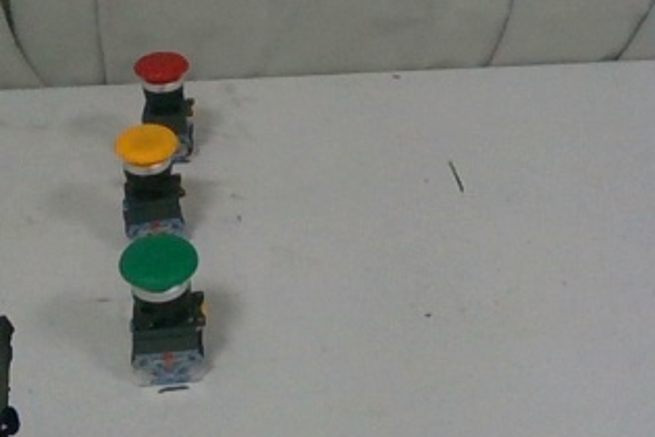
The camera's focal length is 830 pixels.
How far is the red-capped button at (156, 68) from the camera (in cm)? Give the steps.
Real size ≈ 3.8 cm
Opposite edges: (134, 68), (188, 68)
Apparent size = 188 - 134 = 54 px
Distance from the camera = focal length × real size / apparent size = 830 × 3.8 / 54 = 58.4 cm
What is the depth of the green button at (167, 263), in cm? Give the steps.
Real size ≈ 3.6 cm
Opposite edges: (121, 263), (196, 263)
Apparent size = 196 - 121 = 75 px
Distance from the camera = focal length × real size / apparent size = 830 × 3.6 / 75 = 39.8 cm
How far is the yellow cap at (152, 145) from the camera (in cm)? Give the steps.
Real size ≈ 3.7 cm
Opposite edges: (115, 145), (177, 145)
Apparent size = 177 - 115 = 62 px
Distance from the camera = focal length × real size / apparent size = 830 × 3.7 / 62 = 49.5 cm
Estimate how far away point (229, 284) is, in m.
0.496
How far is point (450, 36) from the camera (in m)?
0.697
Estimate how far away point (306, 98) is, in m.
0.686
